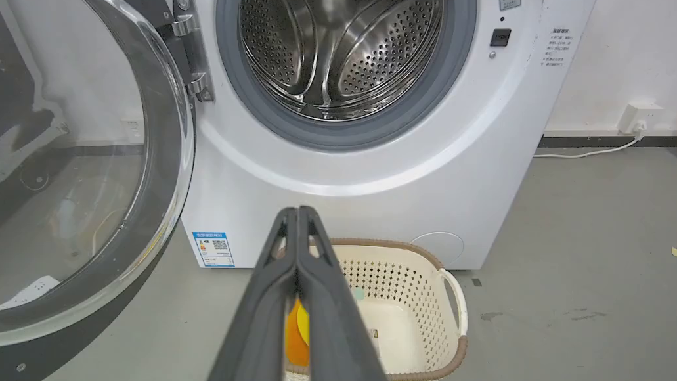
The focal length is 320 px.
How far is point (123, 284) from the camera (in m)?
0.290
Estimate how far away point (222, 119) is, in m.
0.507
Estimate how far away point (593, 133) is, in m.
1.018
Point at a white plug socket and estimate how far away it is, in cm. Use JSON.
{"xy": [642, 114], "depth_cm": 93.5}
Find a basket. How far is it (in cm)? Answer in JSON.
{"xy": [415, 329], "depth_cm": 59.0}
